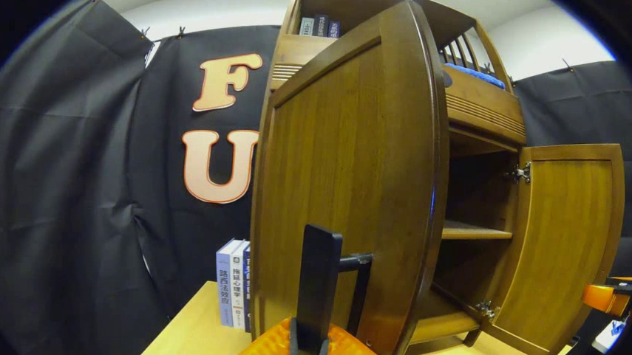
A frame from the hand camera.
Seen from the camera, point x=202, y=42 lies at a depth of 86.1 centimeters.
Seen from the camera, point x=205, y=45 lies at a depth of 86.2 centimeters.
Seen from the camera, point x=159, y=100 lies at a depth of 83.0 centimeters.
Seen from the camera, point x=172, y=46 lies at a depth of 84.6 centimeters.
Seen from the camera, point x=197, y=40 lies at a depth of 86.0 centimeters.
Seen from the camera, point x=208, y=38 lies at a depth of 86.5 centimeters.
